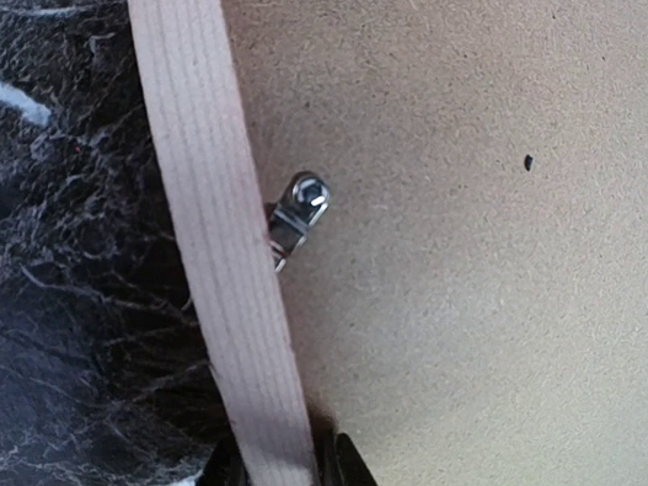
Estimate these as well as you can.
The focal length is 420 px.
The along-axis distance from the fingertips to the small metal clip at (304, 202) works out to 1.7 centimetres.
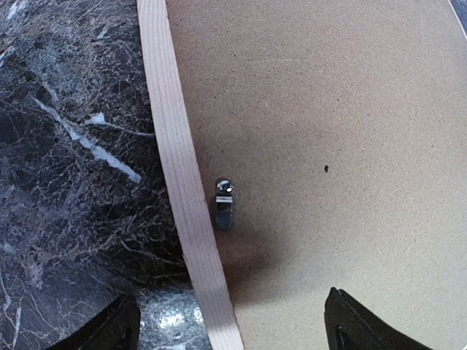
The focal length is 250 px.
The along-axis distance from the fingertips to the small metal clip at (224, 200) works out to 4.1 centimetres.
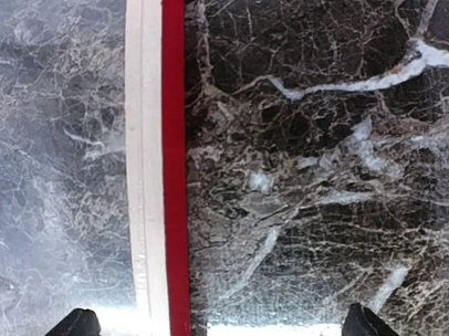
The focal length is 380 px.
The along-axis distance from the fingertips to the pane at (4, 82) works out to 12.4 centimetres.
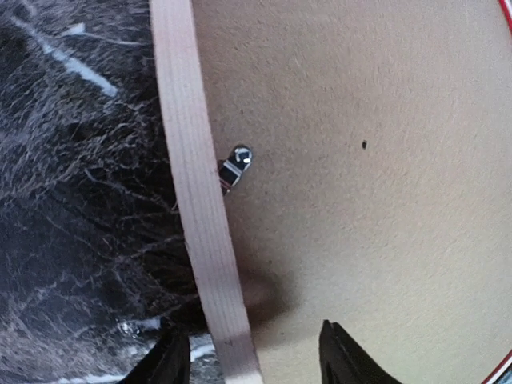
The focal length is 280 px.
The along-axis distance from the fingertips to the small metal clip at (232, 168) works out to 3.4 centimetres.
